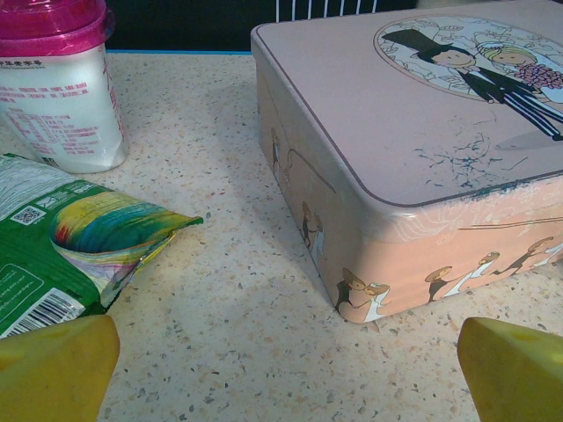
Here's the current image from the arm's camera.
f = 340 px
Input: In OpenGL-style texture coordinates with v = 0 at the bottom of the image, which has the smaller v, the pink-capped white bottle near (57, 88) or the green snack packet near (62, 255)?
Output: the green snack packet
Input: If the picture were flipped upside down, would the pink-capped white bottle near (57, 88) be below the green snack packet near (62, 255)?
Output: yes
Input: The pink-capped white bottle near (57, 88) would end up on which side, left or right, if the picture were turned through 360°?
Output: left
